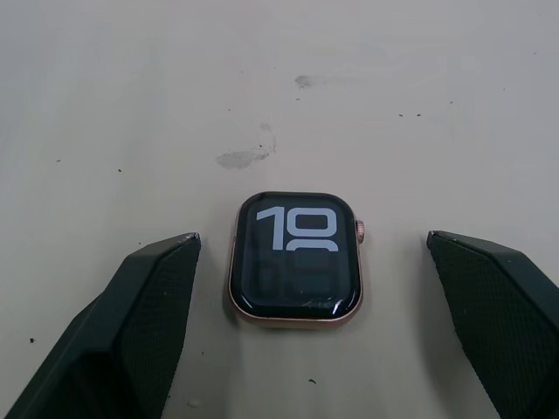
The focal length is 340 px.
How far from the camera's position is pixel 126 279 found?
67 mm

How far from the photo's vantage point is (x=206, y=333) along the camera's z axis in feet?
0.292

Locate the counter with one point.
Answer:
(420, 95)

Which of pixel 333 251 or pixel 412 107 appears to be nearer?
pixel 333 251

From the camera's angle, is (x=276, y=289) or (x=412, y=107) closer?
(x=276, y=289)

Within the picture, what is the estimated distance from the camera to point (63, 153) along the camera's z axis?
4.78 inches

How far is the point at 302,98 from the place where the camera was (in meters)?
0.140

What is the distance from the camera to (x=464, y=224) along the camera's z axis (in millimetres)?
108

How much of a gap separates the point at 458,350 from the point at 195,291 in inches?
2.80

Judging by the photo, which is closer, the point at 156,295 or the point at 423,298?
the point at 156,295

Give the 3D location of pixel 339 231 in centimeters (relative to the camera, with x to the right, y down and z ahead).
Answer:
(1.6, 0.7, 9.8)

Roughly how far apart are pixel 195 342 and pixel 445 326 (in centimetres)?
6.6

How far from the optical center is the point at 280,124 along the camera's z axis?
132 millimetres

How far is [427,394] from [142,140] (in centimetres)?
11.9

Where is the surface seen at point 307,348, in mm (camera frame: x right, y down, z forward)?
(7, 36, 88)

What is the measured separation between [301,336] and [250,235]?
3.0cm

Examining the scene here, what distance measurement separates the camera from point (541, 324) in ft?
0.199

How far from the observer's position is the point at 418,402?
0.271ft
